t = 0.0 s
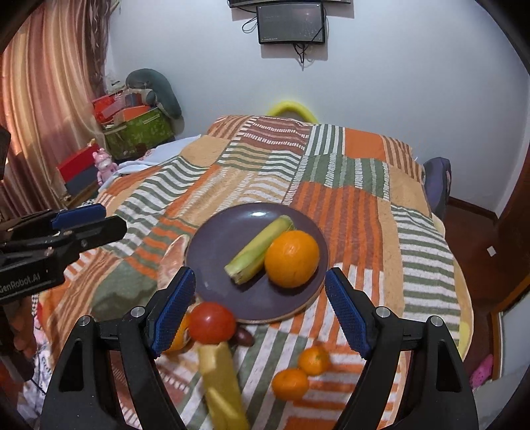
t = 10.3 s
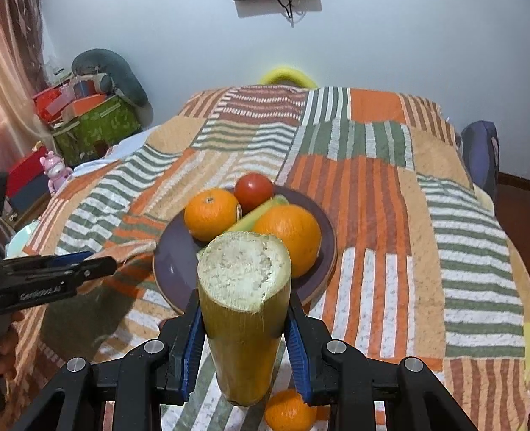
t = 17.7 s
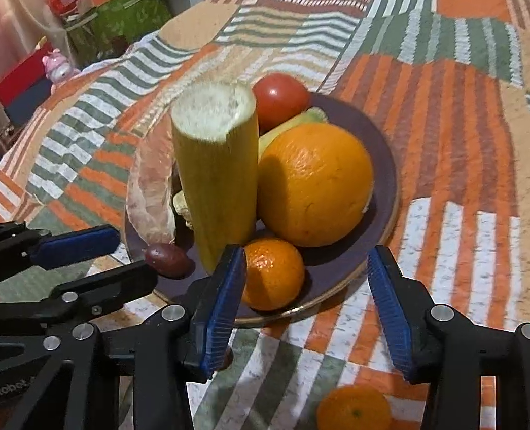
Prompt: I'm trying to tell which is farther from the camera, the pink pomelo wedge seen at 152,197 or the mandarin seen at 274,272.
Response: pink pomelo wedge

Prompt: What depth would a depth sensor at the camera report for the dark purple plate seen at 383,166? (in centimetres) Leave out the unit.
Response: 18.7

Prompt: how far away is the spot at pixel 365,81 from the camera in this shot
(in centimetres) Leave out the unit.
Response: 26.7

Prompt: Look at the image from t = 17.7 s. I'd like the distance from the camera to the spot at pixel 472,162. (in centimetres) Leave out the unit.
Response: 18.6

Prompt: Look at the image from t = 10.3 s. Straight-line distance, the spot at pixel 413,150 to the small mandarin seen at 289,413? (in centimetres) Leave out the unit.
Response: 42.2

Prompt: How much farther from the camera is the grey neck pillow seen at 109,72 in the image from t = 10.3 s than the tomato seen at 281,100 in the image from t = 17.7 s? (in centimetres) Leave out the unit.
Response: 100.4

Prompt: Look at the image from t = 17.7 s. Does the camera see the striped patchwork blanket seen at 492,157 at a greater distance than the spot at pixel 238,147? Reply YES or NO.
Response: YES

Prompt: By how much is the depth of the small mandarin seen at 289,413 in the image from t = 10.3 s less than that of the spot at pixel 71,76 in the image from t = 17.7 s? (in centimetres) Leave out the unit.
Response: 66.7

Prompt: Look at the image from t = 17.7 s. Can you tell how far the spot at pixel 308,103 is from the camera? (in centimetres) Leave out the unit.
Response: 22.0

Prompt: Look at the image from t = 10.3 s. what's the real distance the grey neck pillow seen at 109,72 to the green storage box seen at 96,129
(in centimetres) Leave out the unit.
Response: 37.9

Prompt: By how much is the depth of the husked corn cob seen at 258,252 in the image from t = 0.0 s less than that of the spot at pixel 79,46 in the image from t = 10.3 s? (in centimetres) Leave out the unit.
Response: 97.2

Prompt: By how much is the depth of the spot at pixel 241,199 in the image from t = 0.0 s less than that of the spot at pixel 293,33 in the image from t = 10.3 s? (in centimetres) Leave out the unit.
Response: 68.5

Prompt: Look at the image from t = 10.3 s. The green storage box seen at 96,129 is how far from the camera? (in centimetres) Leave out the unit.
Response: 124.2

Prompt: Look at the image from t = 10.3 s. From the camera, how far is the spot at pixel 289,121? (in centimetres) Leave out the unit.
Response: 50.8

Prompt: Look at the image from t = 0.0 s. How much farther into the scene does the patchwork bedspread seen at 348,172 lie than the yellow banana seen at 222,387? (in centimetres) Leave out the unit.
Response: 27.3

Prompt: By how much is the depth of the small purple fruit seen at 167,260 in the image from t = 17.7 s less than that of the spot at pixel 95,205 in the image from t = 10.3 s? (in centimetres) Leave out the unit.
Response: 17.7

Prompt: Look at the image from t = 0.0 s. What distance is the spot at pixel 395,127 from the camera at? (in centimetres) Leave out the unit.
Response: 101.9

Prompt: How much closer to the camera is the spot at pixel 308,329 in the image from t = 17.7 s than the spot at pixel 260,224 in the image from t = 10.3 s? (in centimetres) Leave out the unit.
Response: 6.7

